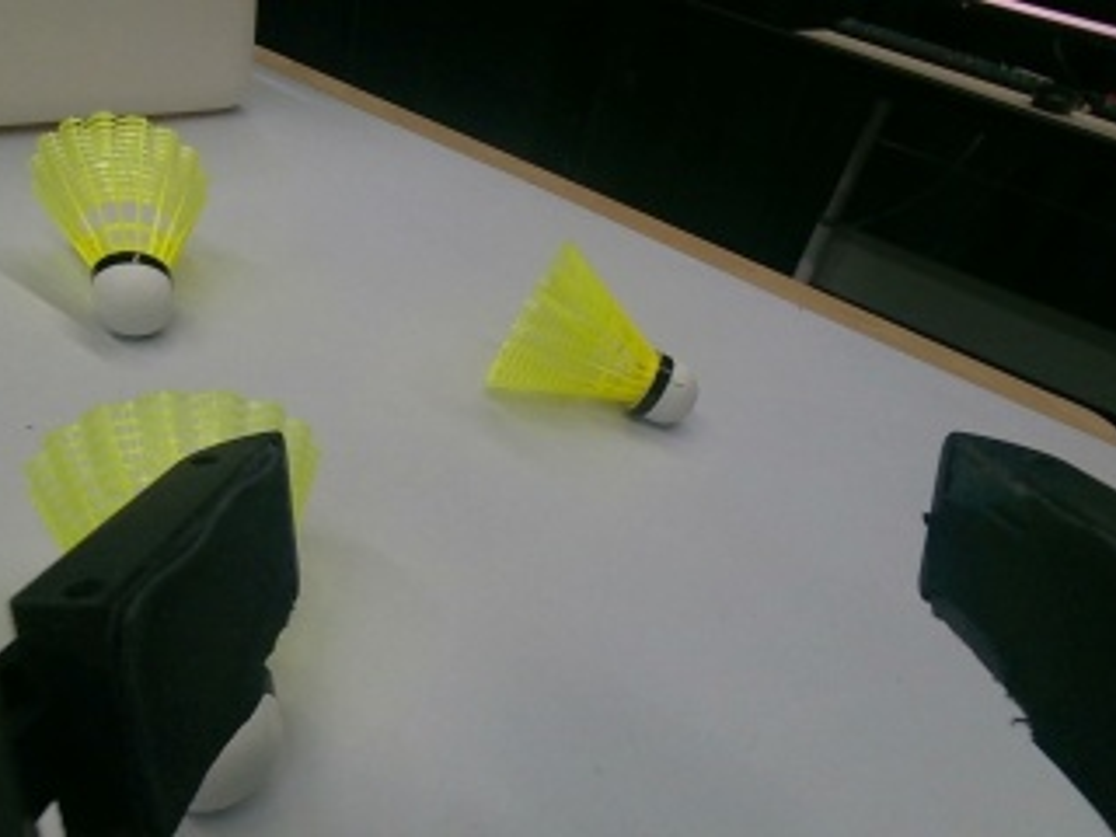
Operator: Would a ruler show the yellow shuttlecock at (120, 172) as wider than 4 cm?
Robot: yes
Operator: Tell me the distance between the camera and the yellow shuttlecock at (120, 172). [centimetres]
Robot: 28.2 cm
